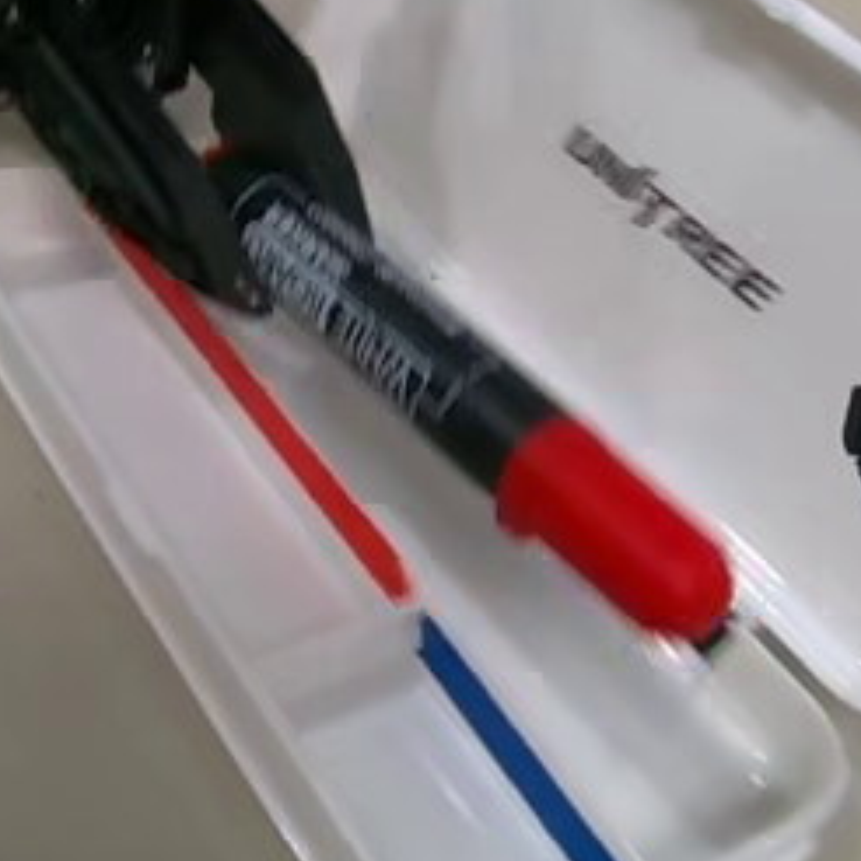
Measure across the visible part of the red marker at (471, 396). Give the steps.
Real span ≈ 2.1 cm
Edge pixels: (431, 443), (502, 361)
Apparent span = √((502 - 431)² + (443 - 361)²) = 108 px
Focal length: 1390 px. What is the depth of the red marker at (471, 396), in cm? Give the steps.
Depth = focal length · real span / apparent span = 1390 · 2.1 / 108 = 27.0 cm
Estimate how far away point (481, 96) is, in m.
0.312
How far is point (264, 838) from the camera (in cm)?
23.6
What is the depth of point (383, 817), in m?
0.237
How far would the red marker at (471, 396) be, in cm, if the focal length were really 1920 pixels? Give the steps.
Depth = focal length · real span / apparent span = 1920 · 2.1 / 108 = 37.3 cm
